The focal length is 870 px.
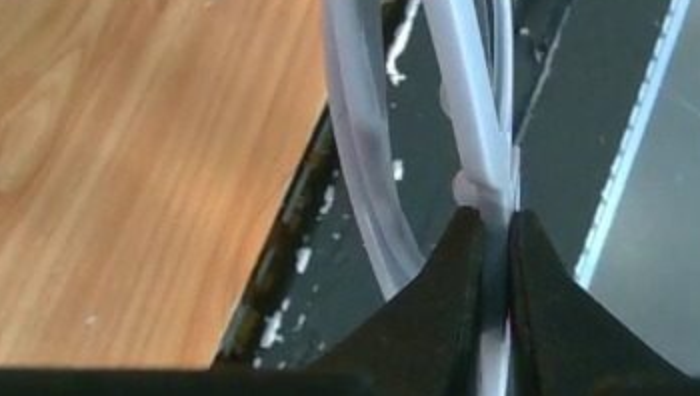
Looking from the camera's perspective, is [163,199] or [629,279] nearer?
[163,199]

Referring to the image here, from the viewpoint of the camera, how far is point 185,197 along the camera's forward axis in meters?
0.26

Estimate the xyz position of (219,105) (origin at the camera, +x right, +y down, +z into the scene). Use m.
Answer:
(-0.037, -0.027, 0.257)

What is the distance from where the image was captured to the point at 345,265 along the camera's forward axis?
0.29m

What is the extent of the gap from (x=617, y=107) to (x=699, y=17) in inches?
2.65

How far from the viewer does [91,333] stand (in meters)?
0.25

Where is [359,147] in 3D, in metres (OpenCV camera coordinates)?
(0.002, -0.007, 0.125)

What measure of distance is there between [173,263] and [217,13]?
72mm

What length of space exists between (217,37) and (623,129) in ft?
0.58

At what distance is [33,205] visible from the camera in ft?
0.78

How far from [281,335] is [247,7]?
0.332 ft

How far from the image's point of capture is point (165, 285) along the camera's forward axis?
25.9 cm

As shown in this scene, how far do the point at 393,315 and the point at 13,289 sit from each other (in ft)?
0.55

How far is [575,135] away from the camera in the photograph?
330 millimetres

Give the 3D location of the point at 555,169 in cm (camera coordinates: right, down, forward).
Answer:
(7.9, -1.1, 32.7)

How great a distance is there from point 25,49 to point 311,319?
117 millimetres

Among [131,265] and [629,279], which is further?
[629,279]

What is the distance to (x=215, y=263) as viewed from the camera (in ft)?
0.87

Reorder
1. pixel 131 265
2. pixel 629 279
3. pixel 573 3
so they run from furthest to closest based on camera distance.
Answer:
1. pixel 629 279
2. pixel 573 3
3. pixel 131 265

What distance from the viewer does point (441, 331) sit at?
0.295 feet

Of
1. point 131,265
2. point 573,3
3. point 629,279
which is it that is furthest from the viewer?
point 629,279

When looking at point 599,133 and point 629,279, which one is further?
point 629,279

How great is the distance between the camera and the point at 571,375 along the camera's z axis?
76 millimetres
